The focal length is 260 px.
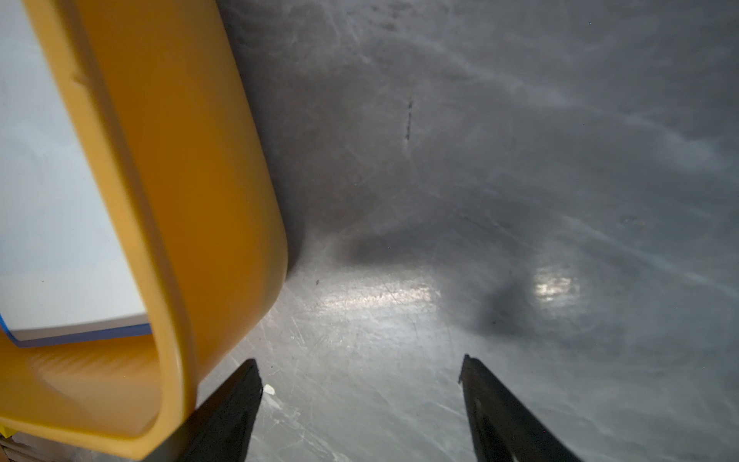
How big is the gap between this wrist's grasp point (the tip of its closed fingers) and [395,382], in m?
0.047

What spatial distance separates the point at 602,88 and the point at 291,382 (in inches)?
7.64

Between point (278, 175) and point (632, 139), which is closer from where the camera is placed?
point (632, 139)

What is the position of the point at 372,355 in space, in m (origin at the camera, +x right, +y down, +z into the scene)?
(0.005, 0.062, 0.134)

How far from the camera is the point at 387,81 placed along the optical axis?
3.96 inches

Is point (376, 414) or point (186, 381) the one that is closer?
point (186, 381)

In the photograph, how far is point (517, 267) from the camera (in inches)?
3.94

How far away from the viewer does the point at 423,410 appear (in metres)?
0.131

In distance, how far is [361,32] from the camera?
9.9 cm

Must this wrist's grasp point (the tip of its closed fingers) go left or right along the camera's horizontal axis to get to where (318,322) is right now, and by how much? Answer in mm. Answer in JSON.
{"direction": "left", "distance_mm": 25}

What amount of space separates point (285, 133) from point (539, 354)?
141 mm

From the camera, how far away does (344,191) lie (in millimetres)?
118

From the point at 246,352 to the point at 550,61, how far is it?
0.204 metres

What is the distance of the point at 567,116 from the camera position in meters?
0.084

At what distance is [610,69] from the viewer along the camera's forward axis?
0.078 metres

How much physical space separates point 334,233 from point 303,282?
3.3 centimetres

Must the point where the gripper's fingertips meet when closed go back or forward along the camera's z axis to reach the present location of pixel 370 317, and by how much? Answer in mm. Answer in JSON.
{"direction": "forward", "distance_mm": 34}

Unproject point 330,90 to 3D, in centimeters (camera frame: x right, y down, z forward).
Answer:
(-1.3, -5.3, 10.9)

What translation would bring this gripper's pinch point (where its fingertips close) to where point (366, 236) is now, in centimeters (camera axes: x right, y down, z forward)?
(0.1, -4.6, 2.4)

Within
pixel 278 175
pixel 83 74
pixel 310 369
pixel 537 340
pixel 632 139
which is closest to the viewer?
pixel 83 74

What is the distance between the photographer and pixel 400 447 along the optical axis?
5.60 inches

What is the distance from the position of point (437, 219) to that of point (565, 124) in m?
0.051

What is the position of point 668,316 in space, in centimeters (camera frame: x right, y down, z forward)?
(10.3, 2.8, 8.7)

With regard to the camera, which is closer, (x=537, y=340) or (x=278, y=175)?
(x=537, y=340)

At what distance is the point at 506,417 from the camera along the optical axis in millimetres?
68

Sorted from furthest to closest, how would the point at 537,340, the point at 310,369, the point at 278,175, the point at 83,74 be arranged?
the point at 310,369 → the point at 278,175 → the point at 537,340 → the point at 83,74

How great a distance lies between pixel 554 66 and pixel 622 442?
0.442 feet
